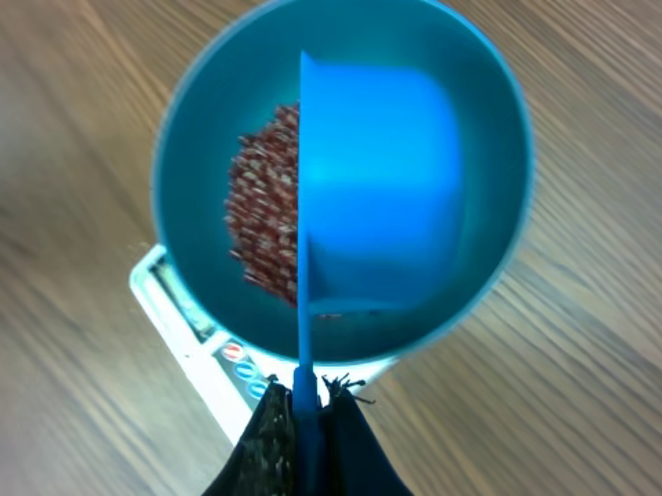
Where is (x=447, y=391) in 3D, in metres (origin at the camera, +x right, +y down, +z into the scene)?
(0.070, 0.087, 0.271)

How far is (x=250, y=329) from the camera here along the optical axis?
20.3 cm

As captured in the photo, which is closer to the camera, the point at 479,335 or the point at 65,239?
the point at 479,335

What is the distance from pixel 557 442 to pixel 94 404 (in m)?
0.31

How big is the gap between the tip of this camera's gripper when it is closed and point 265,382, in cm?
19.1

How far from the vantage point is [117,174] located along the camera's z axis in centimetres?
33.4

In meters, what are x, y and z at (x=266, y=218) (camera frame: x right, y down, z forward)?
(-0.034, -0.016, 0.237)

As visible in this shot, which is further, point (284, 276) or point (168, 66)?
point (168, 66)

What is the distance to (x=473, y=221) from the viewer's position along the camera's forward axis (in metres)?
0.21

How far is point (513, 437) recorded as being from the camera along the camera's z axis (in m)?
0.26

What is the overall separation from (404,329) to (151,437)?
215 mm

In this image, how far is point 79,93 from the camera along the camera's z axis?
0.35 m

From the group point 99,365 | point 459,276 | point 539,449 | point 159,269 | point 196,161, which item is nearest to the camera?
point 459,276

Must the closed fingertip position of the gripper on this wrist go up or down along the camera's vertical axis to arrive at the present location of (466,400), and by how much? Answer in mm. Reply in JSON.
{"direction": "down", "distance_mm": 56}

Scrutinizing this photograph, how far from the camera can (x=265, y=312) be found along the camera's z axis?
0.23 meters

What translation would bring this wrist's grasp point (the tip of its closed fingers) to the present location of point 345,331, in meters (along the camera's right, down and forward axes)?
(0.009, 0.007, 0.129)

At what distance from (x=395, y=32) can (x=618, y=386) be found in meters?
0.23

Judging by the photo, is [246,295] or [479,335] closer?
[246,295]

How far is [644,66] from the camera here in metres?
0.26

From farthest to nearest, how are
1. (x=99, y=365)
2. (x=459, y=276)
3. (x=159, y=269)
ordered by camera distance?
(x=99, y=365) > (x=159, y=269) > (x=459, y=276)

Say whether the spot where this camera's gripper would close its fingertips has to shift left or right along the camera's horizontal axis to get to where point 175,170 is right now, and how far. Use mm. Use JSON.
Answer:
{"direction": "left", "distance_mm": 75}

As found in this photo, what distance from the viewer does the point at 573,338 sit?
0.850 feet

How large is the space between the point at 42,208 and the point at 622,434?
1.392 ft

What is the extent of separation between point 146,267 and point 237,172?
0.11 meters

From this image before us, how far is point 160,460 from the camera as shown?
307 mm

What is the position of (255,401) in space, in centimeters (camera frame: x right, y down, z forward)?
(-4.7, 9.6, 27.7)

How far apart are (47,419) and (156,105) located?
0.821 ft
